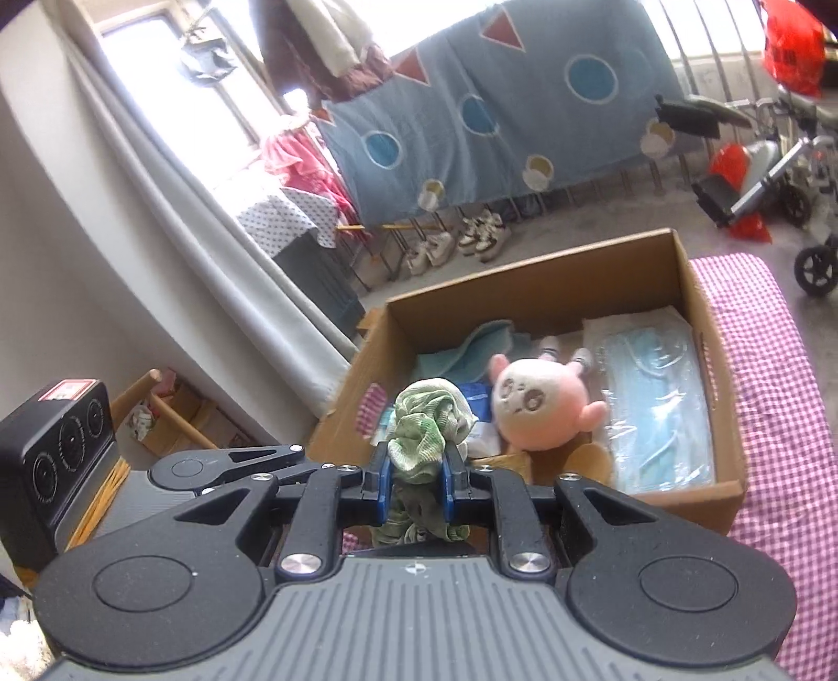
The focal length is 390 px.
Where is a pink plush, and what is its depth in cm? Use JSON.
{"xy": [539, 398], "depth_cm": 31.5}
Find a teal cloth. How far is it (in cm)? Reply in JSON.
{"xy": [461, 365], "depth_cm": 45.6}
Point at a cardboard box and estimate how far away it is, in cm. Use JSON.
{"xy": [641, 273], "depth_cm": 34.4}
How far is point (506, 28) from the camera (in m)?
1.055
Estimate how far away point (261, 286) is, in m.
1.186
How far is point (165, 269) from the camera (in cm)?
100.4
